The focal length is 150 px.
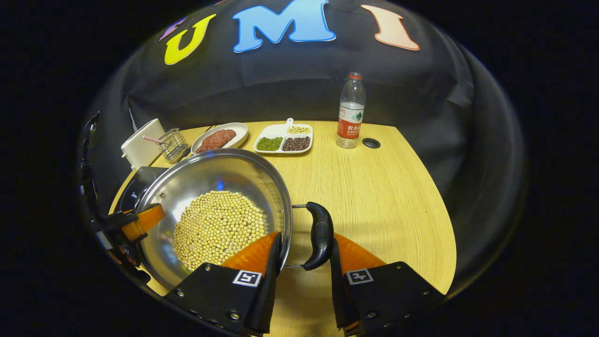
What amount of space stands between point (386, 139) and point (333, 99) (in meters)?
0.228

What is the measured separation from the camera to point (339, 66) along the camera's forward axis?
344 mm

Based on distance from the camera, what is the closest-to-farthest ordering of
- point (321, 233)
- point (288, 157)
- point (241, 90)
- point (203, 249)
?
point (321, 233) → point (203, 249) → point (288, 157) → point (241, 90)

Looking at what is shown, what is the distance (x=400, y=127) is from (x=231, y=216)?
0.612 metres

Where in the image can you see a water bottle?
[351,113]

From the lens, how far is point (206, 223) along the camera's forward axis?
192mm

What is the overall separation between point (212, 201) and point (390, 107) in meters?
0.589

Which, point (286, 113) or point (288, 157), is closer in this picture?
point (288, 157)

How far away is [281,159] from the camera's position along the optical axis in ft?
1.204

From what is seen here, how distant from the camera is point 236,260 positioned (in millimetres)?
82

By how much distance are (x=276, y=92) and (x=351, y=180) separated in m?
0.404

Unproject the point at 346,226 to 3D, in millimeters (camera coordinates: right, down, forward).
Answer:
(75, 100, 224)

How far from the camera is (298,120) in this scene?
1.722 feet

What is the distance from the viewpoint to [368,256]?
8.4 centimetres

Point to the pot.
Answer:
(225, 172)

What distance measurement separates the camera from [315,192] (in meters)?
0.284

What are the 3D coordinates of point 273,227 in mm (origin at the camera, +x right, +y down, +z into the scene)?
(-34, 79, 175)

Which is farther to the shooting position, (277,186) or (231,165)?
(231,165)

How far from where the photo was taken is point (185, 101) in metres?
0.478
